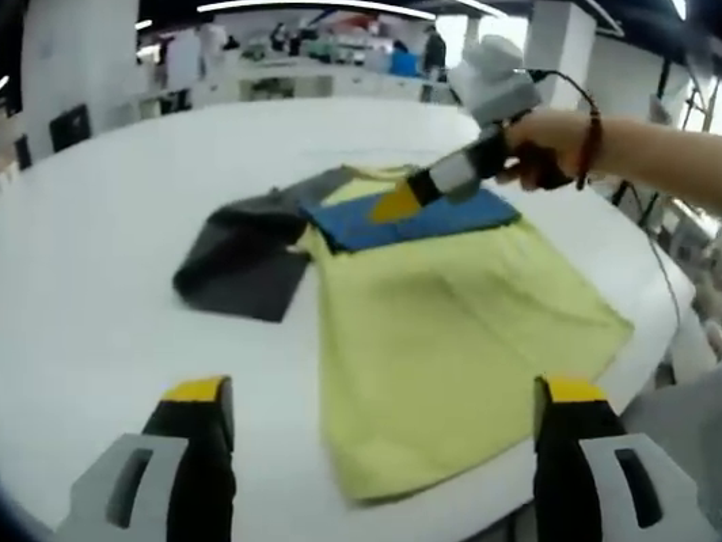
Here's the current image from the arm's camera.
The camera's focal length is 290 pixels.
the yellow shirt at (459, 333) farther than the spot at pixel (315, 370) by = 3.1 cm.
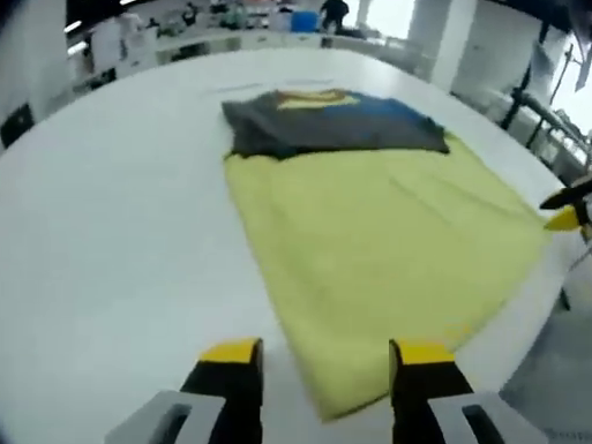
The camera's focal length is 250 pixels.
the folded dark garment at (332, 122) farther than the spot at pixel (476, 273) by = 14.7 cm.
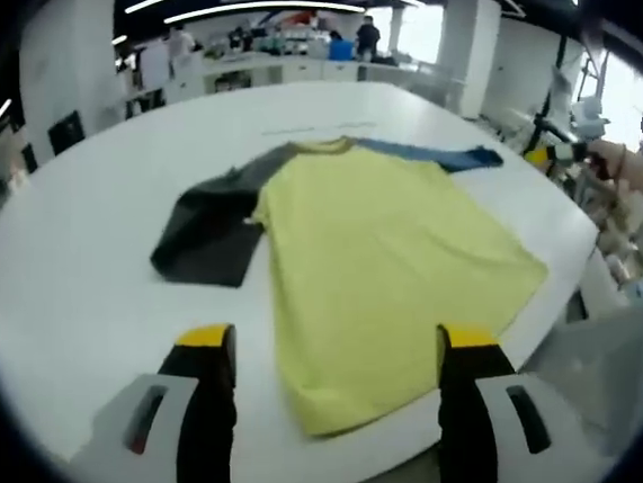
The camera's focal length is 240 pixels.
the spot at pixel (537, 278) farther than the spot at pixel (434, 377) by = 6.3 cm.
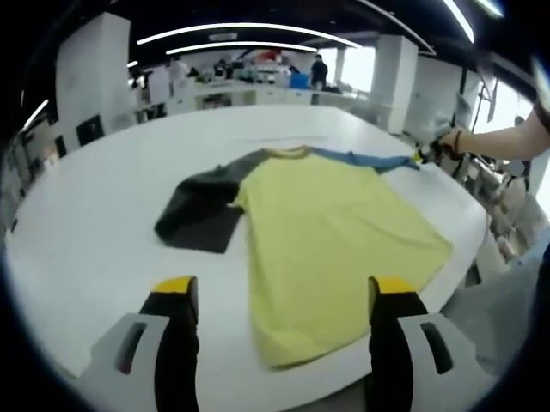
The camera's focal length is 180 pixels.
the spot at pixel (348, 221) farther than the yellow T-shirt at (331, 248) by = 4.1 cm.
